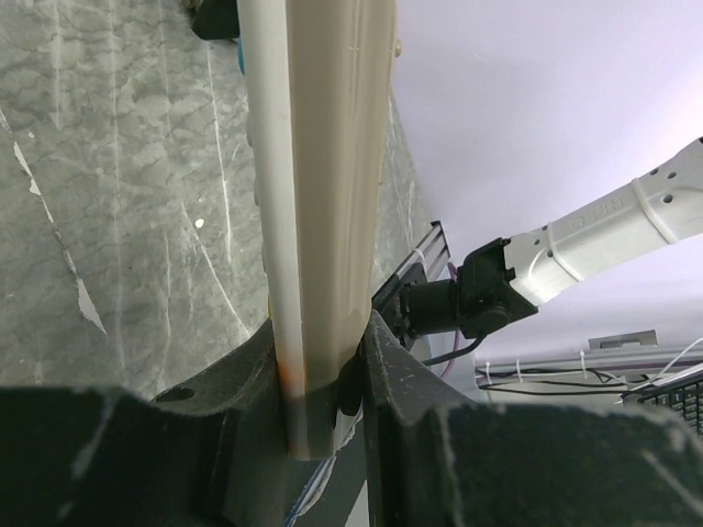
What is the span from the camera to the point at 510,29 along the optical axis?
2.074 ft

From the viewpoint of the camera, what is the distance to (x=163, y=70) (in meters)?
0.262

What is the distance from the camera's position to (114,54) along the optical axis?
0.766ft

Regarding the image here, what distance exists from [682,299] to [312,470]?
2.230ft

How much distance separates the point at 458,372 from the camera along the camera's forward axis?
0.716 m

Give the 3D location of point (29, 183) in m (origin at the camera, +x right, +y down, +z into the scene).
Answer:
(-0.138, -0.035, 0.183)

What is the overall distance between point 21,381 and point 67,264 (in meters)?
0.052

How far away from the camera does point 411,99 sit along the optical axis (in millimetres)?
719

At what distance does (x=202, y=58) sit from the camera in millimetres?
297

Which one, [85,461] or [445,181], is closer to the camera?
[85,461]

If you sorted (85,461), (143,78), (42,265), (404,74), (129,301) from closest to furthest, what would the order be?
1. (85,461)
2. (42,265)
3. (129,301)
4. (143,78)
5. (404,74)

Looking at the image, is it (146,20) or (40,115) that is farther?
(146,20)

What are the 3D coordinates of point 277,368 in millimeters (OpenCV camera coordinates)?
(-16, 22, 93)

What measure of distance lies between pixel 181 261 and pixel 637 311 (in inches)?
29.51

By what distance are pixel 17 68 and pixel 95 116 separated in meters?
0.035

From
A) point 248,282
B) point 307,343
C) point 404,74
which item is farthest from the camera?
point 404,74

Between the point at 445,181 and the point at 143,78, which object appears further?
the point at 445,181

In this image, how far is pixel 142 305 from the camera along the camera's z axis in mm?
220

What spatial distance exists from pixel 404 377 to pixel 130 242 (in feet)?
0.613

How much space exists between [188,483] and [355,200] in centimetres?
4.7

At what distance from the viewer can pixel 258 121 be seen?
0.061m

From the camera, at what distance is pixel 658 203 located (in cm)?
34.1

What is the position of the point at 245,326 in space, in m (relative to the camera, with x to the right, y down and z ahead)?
(-0.069, 0.040, 0.284)
